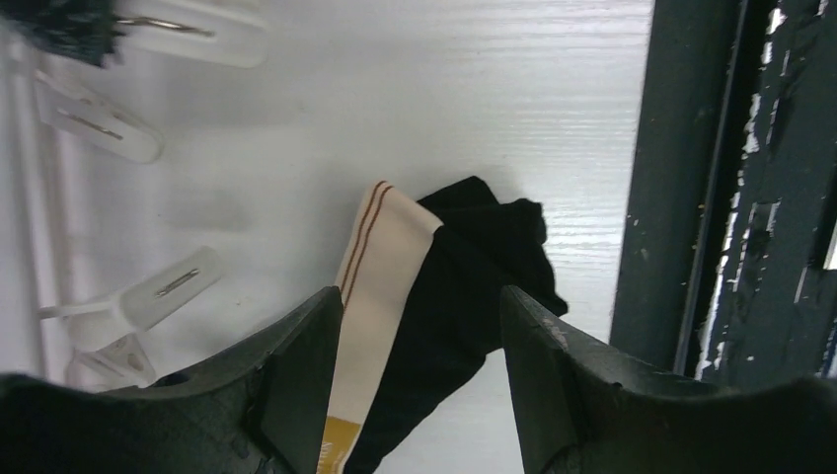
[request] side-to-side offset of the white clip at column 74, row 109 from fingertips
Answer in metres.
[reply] Left: 0.162 m
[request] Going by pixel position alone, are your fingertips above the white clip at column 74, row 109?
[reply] No
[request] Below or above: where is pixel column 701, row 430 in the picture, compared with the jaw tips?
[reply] Below
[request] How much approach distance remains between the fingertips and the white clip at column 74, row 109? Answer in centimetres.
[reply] Approximately 9.3 cm
